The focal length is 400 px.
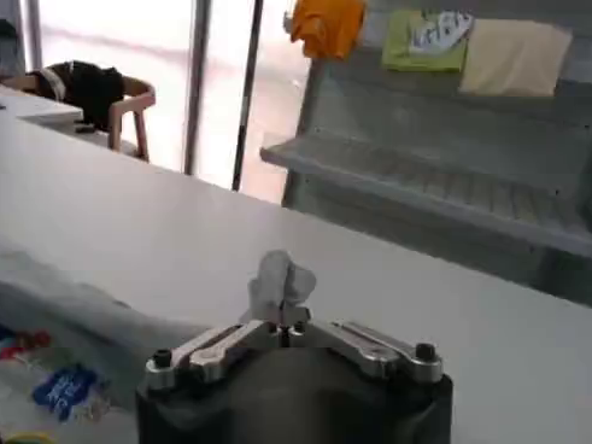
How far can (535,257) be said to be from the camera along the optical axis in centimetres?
131.1

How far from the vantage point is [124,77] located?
1.946 metres

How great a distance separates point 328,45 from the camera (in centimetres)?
102.7

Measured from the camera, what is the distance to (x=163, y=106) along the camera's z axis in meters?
2.072

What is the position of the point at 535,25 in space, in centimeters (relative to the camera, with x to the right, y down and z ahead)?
(50.8, -41.5, 88.2)

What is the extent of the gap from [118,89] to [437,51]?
153.1 centimetres

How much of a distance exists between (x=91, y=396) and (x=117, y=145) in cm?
149.1

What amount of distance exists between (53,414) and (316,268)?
0.305 metres

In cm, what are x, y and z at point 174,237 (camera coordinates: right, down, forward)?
(-15.1, 1.9, 48.6)

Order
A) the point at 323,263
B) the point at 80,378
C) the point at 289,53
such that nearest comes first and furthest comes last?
the point at 80,378
the point at 323,263
the point at 289,53

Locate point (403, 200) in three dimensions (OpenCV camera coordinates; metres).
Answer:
(0.283, -0.056, 1.084)

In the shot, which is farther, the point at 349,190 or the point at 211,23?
the point at 211,23

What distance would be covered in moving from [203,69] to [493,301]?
69.52 inches

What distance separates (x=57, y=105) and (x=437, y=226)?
1.219 m

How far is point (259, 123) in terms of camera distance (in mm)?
1832

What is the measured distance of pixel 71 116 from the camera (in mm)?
987

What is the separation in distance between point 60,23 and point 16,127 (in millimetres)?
1845

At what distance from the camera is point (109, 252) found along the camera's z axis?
0.427 m

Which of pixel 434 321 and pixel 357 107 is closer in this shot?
pixel 434 321

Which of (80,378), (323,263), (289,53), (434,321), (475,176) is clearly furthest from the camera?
(289,53)

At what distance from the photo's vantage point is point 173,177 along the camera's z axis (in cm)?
67.6

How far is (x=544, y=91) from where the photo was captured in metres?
0.899

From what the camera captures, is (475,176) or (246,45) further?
(246,45)
